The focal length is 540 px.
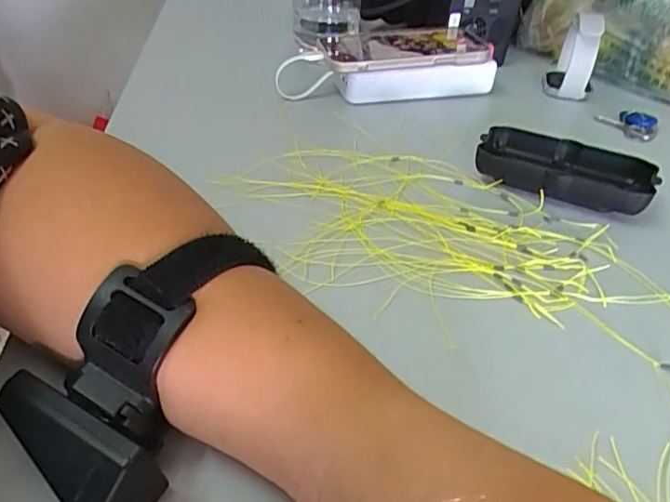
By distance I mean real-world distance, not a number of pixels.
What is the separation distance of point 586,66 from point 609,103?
42 millimetres

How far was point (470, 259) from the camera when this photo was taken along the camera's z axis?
0.323 m

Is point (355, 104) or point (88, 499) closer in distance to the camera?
point (88, 499)

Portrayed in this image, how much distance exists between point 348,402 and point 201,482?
8.9cm

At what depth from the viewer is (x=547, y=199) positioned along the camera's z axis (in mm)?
371

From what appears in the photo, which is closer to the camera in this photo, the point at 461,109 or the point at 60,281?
the point at 60,281

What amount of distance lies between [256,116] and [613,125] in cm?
31.6

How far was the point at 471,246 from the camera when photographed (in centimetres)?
33.1

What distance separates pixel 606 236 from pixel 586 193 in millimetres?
36

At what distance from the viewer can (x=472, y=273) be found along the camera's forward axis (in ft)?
1.031

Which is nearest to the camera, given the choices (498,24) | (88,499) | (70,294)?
(88,499)

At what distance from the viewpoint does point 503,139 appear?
405 millimetres

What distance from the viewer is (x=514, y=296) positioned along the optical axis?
30.2 cm

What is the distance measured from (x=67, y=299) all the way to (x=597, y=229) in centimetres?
30.9

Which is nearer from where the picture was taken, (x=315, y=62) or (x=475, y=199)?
(x=475, y=199)

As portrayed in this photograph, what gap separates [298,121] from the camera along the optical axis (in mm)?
533

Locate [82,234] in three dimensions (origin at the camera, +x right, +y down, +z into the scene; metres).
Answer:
(-0.097, -0.006, 0.200)

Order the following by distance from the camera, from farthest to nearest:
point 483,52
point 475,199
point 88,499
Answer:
point 483,52, point 475,199, point 88,499

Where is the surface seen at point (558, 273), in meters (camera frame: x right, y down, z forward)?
(0.128, 0.013, 0.320)

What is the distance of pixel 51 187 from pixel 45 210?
13mm

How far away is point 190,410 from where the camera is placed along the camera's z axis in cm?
18.7

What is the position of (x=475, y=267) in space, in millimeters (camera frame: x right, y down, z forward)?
(81, 9, 319)

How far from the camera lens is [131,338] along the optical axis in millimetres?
183
